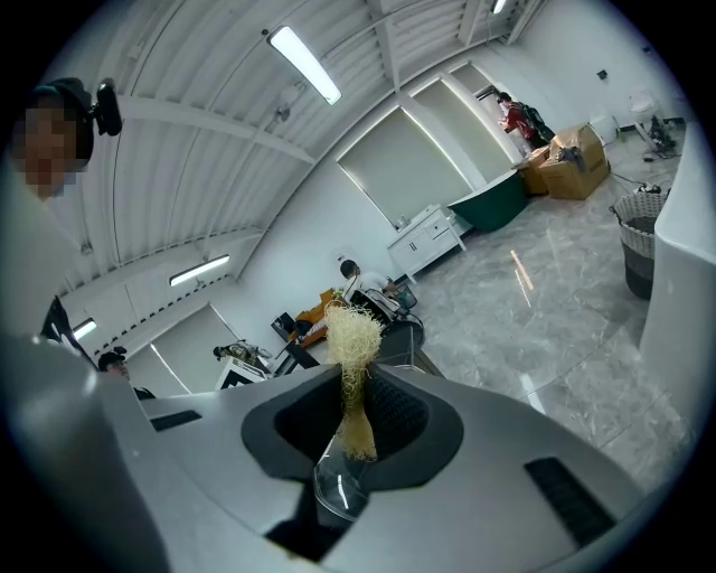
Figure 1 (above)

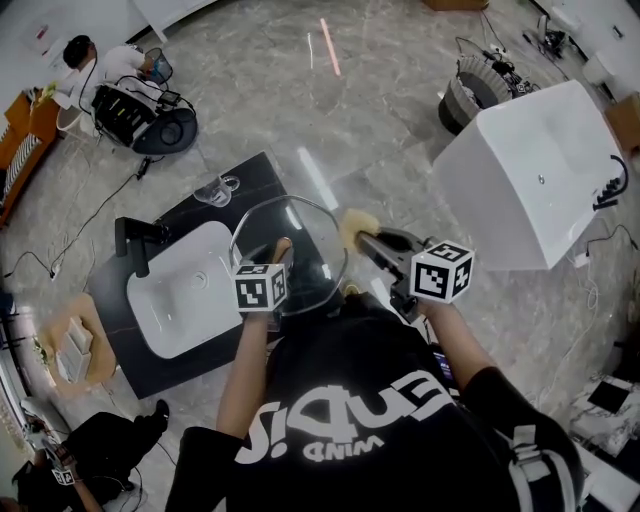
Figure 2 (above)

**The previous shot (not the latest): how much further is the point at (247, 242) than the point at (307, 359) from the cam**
Around 9.9 ft

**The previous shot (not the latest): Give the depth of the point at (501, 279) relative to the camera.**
Around 4.2 ft

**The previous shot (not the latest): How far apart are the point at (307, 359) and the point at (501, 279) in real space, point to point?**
Around 5.5 ft

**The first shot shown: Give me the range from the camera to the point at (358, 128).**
Around 7.8 ft

